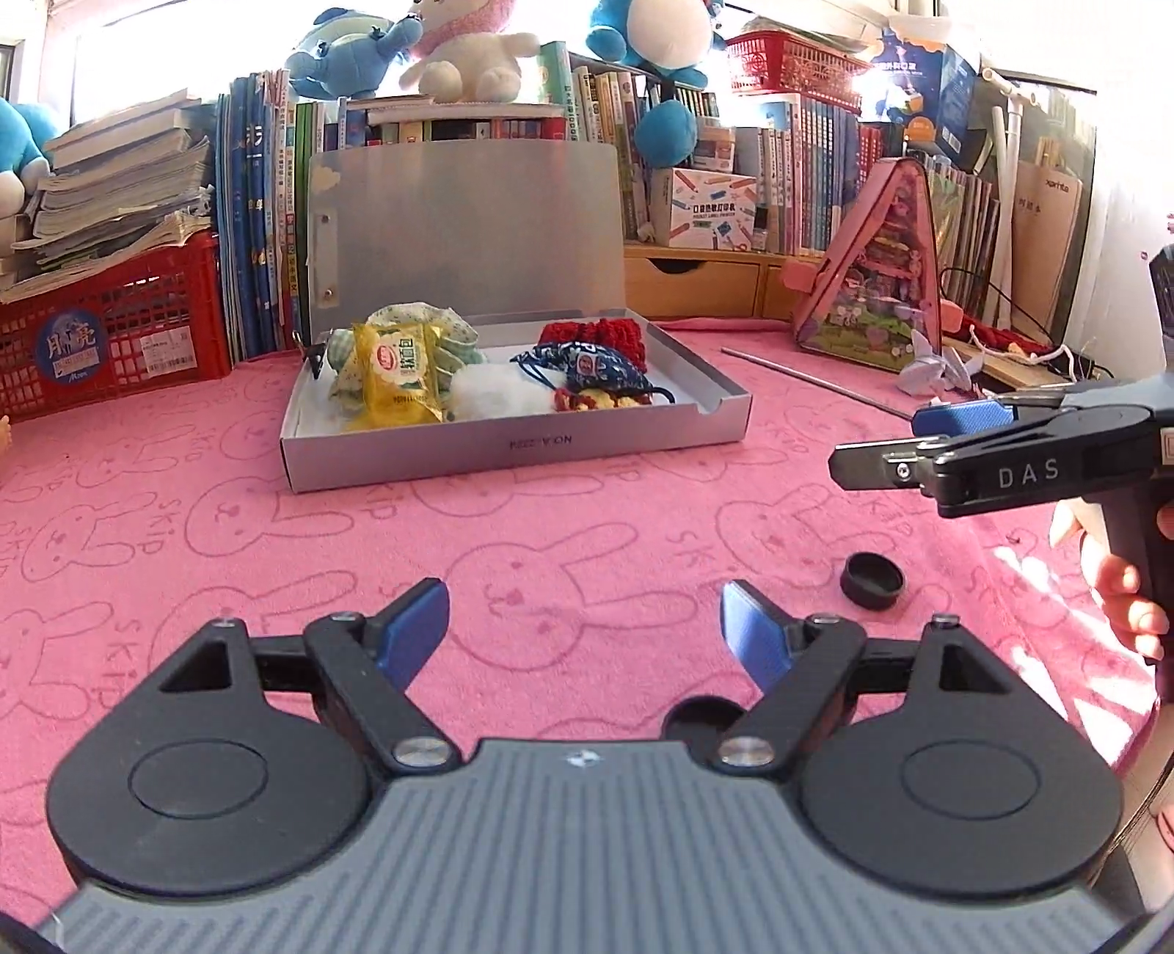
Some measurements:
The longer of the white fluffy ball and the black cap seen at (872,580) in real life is the white fluffy ball.
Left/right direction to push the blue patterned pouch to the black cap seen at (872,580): right.
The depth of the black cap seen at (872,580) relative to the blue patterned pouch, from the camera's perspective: closer.
